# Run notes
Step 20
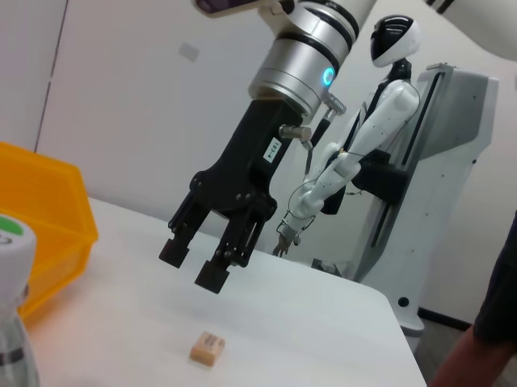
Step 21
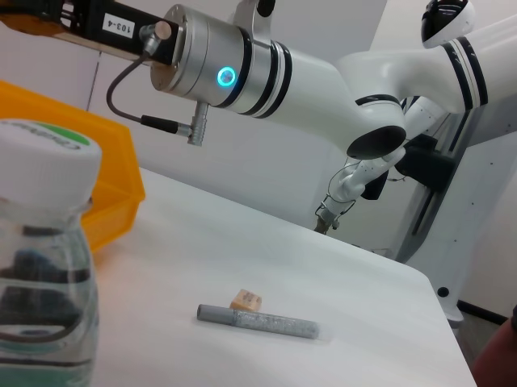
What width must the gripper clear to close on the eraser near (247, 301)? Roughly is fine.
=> The estimated width of the eraser near (247, 301) is 3 cm.
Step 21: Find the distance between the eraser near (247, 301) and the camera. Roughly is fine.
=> The eraser near (247, 301) has a depth from the camera of 44 cm.
